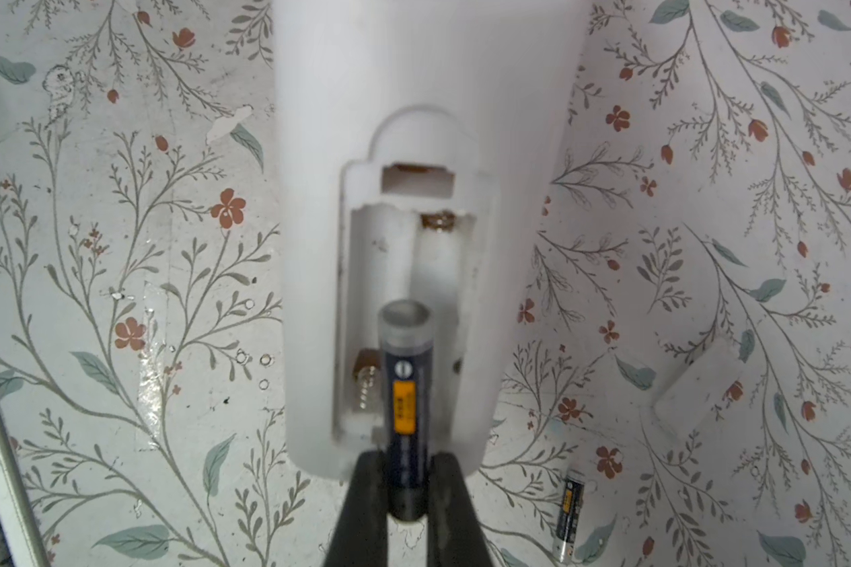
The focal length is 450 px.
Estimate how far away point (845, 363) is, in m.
0.29
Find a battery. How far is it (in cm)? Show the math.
Position in the image: (407, 332)
Endpoints: (406, 299), (406, 520)
Size in pixels = 520 - 299 = 221 px
Real size ≈ 4.2 cm
Distance = focal length * real size / size in pixels = 450 * 4.2 / 221 = 8.6 cm
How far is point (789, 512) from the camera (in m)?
0.27
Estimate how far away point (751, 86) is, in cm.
31.8
